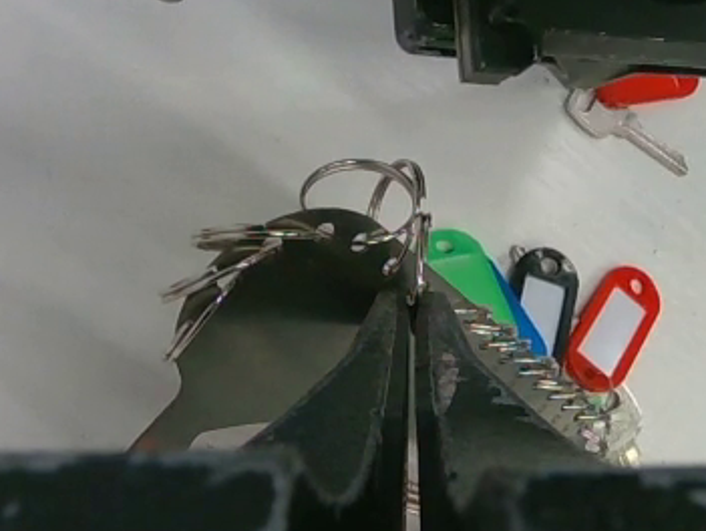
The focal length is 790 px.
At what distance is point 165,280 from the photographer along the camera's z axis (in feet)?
0.754

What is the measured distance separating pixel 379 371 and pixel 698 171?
22.2 cm

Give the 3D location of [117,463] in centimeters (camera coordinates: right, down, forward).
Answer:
(-1.0, 0.8, 3.6)

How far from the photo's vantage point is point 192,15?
24.8 cm

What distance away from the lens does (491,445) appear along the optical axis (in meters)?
0.078

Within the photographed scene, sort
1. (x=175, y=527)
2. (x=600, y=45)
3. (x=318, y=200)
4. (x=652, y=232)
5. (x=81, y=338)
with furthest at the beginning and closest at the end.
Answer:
(x=652, y=232), (x=318, y=200), (x=81, y=338), (x=600, y=45), (x=175, y=527)

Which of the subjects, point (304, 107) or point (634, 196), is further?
point (634, 196)

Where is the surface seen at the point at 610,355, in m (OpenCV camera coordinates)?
(0.084, 0.029, 0.251)

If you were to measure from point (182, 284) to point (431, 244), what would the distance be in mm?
75

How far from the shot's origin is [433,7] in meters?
0.156

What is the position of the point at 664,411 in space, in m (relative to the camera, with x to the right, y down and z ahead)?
(0.104, 0.048, 0.256)

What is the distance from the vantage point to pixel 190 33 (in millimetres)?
247

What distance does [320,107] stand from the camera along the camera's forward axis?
0.251 meters

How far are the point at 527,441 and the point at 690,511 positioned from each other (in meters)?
0.048

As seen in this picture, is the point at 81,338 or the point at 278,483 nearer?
the point at 278,483

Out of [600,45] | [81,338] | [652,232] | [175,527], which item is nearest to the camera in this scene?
[175,527]

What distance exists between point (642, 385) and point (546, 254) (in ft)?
0.178

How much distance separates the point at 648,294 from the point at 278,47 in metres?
0.149

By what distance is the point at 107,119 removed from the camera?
0.773 feet

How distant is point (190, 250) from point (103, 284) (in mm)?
25

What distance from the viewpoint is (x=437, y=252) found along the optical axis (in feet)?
0.800

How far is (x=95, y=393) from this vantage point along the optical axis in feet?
0.722

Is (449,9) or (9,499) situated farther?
(449,9)
